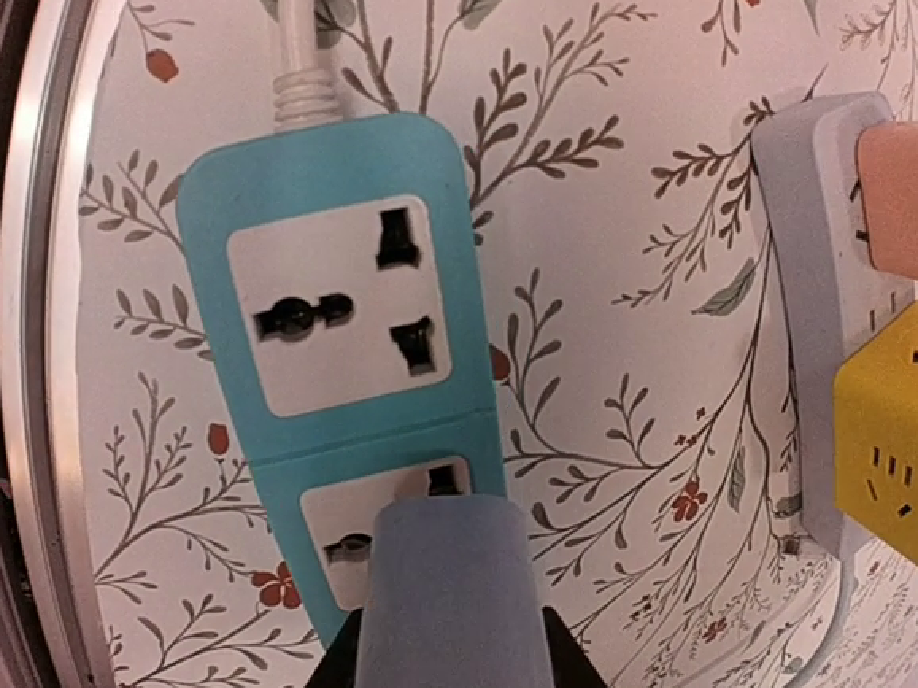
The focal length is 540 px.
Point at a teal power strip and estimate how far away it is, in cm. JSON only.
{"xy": [308, 172], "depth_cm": 7.7}
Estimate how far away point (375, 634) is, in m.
0.068
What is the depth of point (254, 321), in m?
0.081
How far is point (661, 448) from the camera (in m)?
0.156
